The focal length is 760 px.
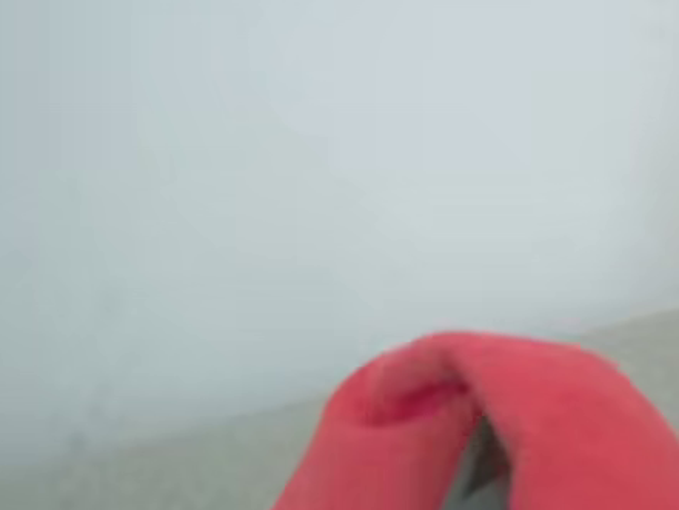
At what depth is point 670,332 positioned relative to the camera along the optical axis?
468mm

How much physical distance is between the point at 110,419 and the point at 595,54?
0.429 metres

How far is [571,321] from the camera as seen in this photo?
25.25 inches

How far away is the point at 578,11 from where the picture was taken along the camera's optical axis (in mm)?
536

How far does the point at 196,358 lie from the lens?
52.3cm

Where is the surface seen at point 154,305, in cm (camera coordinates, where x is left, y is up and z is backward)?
(11.2, -3.4, -50.0)

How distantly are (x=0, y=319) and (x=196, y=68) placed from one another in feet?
0.589

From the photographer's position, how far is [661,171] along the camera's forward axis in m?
0.621

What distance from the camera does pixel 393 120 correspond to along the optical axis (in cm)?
51.5

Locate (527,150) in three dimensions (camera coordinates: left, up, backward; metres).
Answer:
(-0.141, 0.081, -0.561)

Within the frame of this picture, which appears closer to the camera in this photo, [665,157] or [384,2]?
[384,2]

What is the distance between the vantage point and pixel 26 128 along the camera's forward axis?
44.0 cm

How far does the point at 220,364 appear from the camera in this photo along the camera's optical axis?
20.91 inches

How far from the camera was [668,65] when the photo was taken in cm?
58.2

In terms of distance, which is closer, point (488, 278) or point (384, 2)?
point (384, 2)

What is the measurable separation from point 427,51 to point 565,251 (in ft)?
0.691

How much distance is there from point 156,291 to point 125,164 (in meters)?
0.081

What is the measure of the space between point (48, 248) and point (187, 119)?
0.106 meters

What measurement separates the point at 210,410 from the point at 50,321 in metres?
0.119

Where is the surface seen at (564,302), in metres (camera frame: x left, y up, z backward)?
(-0.196, -0.040, -0.633)
